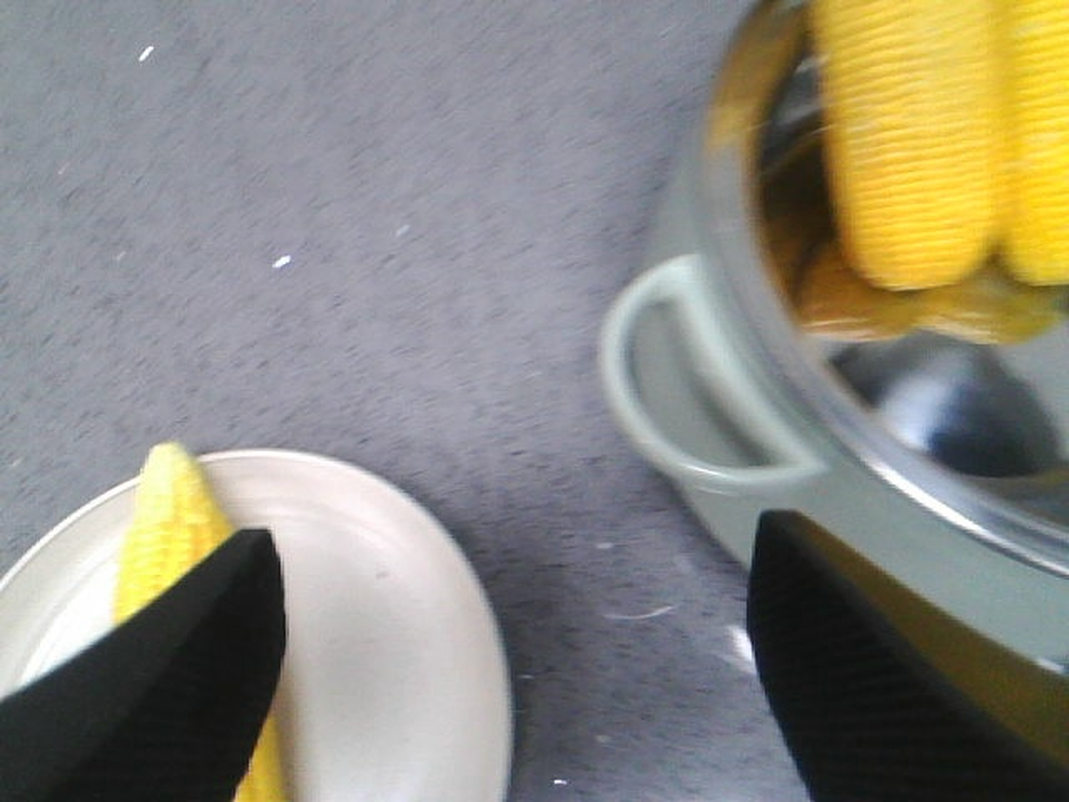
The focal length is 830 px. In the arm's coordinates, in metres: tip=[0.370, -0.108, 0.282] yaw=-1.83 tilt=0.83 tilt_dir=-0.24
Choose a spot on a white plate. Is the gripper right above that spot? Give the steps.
White plate: at (395, 709)
Where the gripper would land: (514, 692)
Error right in the image ≈ -0.043 m
Error up in the image ≈ -0.006 m
Image right, in the arm's axes = (cos(yaw), sin(yaw)) = (cos(-1.83), sin(-1.83)) = (-0.256, -0.967)
Image up, in the arm's axes = (-sin(yaw), cos(yaw)) = (0.967, -0.256)
Move = error right · image right + error up · image up = -0.043 · (-0.256, -0.967) + (-0.006) · (0.967, -0.256) = (0.005, 0.043) m
Goal = tip + move = (0.370, -0.108) + (0.005, 0.043) = (0.375, -0.065) m
Length of the move = √(0.005² + 0.043²) = 0.043 m
Lined up (within 0.02 m)? 0.043 ≥ 0.02, so no
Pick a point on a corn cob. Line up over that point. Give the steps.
Corn cob: at (911, 91)
Where the gripper would land: (514, 692)
Error right in the image ≈ 0.118 m
Error up in the image ≈ 0.159 m
Image right, in the arm's axes = (cos(yaw), sin(yaw)) = (cos(-1.83), sin(-1.83)) = (-0.256, -0.967)
Image up, in the arm's axes = (-sin(yaw), cos(yaw)) = (0.967, -0.256)
Move = error right · image right + error up · image up = 0.118 · (-0.256, -0.967) + 0.159 · (0.967, -0.256) = (0.124, -0.155) m
Goal = tip + move = (0.370, -0.108) + (0.124, -0.155) = (0.494, -0.263) m
Length of the move = √(0.124² + (-0.155)²) = 0.198 m
Lined up already (within 0.02 m)? 0.198 ≥ 0.02, so no
